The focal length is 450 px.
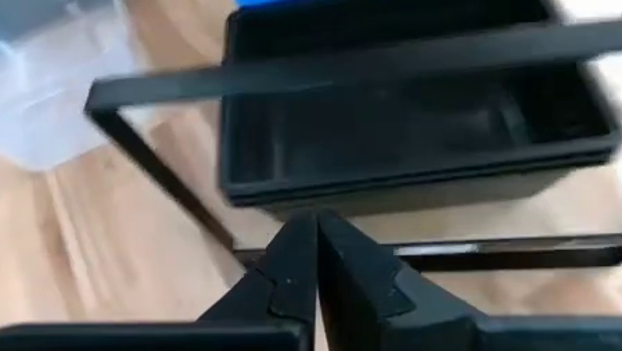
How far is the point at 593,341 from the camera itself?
3.7 centimetres

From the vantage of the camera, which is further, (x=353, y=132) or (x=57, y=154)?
(x=57, y=154)

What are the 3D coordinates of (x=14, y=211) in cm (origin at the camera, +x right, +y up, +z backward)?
(-23.1, -2.8, -33.3)

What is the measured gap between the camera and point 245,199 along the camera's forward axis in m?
0.186

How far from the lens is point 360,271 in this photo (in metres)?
0.074

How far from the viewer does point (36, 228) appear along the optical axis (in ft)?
1.057

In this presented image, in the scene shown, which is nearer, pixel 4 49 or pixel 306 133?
pixel 306 133

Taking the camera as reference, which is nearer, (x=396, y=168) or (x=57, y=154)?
(x=396, y=168)

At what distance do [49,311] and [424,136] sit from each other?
0.263m

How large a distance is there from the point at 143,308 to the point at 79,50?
27.8 centimetres

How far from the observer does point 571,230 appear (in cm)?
22.1

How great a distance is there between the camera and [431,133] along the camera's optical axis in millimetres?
258

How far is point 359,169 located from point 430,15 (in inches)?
4.28

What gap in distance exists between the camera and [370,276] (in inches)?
2.85

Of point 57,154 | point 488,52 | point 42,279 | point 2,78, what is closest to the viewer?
point 488,52

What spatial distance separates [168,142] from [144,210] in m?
0.059

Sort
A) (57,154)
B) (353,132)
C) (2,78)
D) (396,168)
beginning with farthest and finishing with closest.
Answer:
(2,78)
(57,154)
(353,132)
(396,168)

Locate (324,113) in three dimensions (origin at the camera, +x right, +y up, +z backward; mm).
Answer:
(8, 38, -270)

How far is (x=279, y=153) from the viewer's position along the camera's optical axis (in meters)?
0.252

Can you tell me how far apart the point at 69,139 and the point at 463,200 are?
286 mm

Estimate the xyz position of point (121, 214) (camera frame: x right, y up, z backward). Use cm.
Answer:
(-13.8, -2.8, -31.7)

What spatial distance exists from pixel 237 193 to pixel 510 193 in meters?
0.121

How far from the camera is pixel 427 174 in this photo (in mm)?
177
